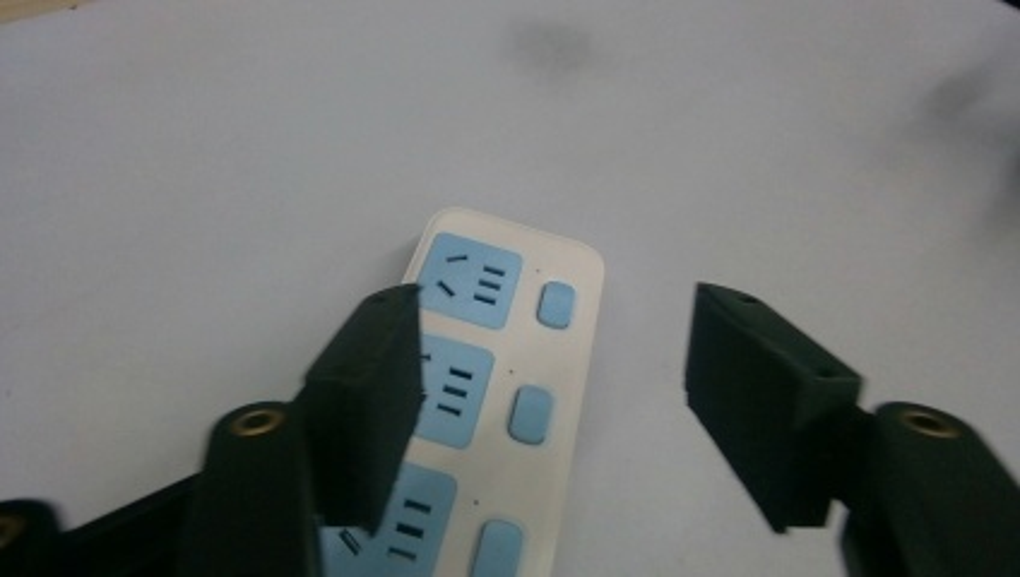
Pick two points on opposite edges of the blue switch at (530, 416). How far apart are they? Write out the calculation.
Physical size ≈ 1.8 cm
Endpoints: (524, 440), (538, 387)
Apparent size = sqrt((538 - 524)^2 + (440 - 387)^2) = 55 px
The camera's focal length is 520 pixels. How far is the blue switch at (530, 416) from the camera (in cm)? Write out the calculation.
Depth = focal length * physical size / apparent size = 520 * 1.8 / 55 = 17.0 cm
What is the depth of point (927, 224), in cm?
28.4
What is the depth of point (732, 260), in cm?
25.1
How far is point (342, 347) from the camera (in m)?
0.08
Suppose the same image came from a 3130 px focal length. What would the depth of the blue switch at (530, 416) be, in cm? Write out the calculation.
Depth = focal length * physical size / apparent size = 3130 * 1.8 / 55 = 102.4 cm
